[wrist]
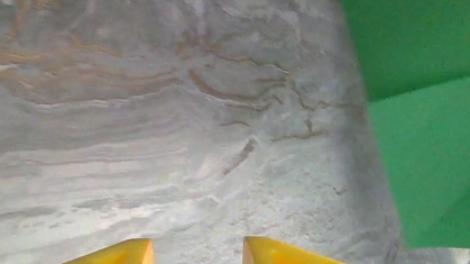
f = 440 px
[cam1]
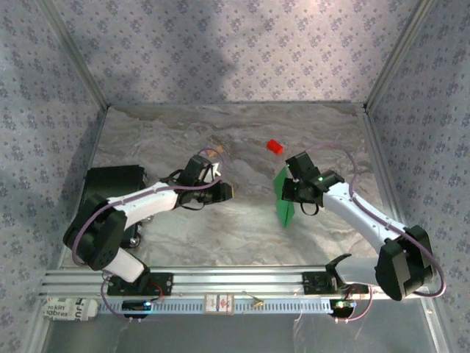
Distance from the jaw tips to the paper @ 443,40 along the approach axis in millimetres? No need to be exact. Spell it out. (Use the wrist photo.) One hundred thirty-eight millimetres
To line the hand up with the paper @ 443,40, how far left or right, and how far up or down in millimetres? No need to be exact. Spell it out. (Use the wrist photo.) One hundred twenty-two millimetres to the right / three millimetres up
